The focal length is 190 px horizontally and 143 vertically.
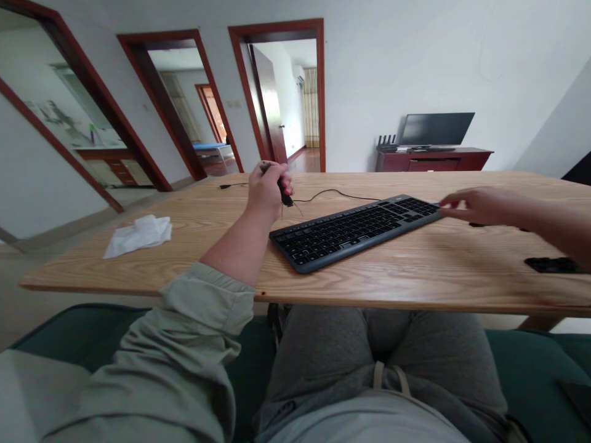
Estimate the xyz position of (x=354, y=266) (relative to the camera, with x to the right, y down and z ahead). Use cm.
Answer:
(9.9, 9.9, 30.7)

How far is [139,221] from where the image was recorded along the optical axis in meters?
0.512

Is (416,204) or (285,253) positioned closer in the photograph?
(285,253)

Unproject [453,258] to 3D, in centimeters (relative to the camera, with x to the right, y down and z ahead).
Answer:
(27.2, 8.5, 30.0)

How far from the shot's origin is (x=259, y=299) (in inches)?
10.99

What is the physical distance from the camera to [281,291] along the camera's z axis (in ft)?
0.930

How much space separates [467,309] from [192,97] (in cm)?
685.9

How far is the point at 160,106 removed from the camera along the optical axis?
7.859 ft

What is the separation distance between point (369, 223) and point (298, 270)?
0.205 m

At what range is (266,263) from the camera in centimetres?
34.0

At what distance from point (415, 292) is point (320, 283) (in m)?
0.134

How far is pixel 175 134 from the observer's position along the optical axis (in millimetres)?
2623

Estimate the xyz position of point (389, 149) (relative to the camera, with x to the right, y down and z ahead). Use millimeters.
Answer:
(1122, -1136, 2124)

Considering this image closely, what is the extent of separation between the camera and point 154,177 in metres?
2.815

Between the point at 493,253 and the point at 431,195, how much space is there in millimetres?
309

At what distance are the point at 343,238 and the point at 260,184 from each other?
202 mm

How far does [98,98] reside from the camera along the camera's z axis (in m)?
1.930

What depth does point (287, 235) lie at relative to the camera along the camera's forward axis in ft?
1.238

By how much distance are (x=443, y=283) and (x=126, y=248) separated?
0.579 metres
